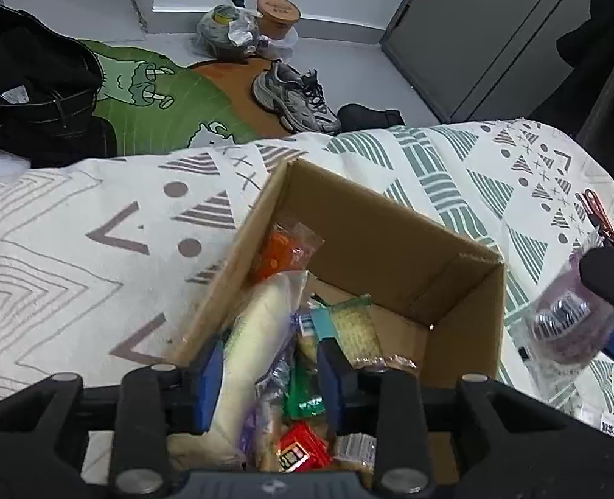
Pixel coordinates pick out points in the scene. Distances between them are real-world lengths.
The vector from pixel (x=122, y=71) to pixel (x=526, y=445) has a length of 116.0 cm.
Pixel (x=547, y=212) sits 50.7 cm from the camera.
Pixel (x=87, y=38) has a depth from the camera of 103.3 cm.
The depth of pixel (x=417, y=28) exceeds that of pixel (x=132, y=446) by 139.8 cm.
The range from the camera to pixel (x=122, y=71) is 100.1 cm.
Pixel (x=526, y=445) appears at a camera distance of 6.6 cm.
The distance between the camera and pixel (x=206, y=214) comes out to 31.9 cm.
